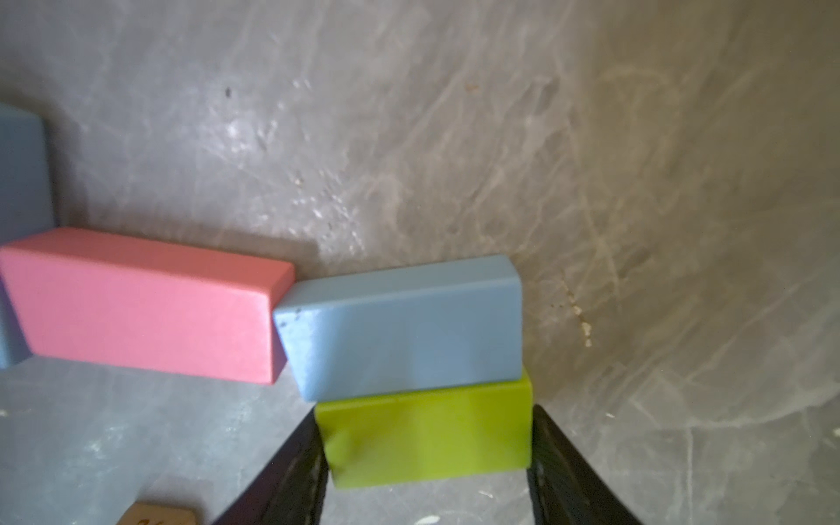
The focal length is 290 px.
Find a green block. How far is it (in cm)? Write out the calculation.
Location: (422, 436)
Opposite edges: (324, 450), (532, 419)
Size in the image = sqrt((532 - 324)^2 + (450 - 419)^2) = 210 px
Real size: about 5.9 cm
Distance = focal length * real size / size in the image = 290 * 5.9 / 210 = 8.1 cm
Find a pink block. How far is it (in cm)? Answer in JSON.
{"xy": [140, 304], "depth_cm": 7.1}
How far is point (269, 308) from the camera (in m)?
0.071
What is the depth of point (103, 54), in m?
0.065
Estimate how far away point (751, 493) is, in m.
0.124
